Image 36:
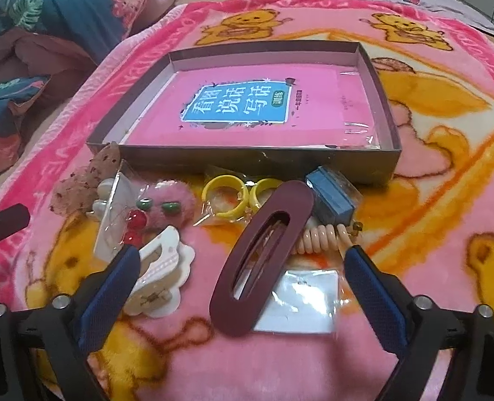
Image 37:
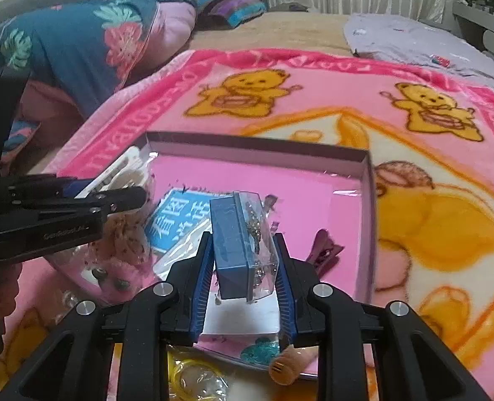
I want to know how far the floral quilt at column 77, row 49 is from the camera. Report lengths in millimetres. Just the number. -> 362
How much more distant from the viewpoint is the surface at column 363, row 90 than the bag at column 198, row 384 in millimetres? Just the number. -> 273
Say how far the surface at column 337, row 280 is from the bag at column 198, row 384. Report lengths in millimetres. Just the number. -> 137
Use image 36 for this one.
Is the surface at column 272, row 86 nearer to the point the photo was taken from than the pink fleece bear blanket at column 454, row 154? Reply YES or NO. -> NO.
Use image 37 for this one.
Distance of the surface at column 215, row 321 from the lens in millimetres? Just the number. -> 177
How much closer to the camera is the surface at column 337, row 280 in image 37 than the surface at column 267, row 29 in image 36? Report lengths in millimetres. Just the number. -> 234
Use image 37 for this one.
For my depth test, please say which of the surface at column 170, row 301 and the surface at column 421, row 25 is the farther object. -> surface at column 421, row 25
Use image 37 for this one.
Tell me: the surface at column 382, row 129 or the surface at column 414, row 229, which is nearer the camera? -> surface at column 414, row 229
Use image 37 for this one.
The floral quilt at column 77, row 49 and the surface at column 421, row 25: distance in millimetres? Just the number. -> 1613
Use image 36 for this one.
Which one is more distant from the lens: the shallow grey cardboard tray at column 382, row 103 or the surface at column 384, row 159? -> shallow grey cardboard tray at column 382, row 103
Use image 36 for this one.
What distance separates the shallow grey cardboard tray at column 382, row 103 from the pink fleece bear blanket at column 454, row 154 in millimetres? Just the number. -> 97
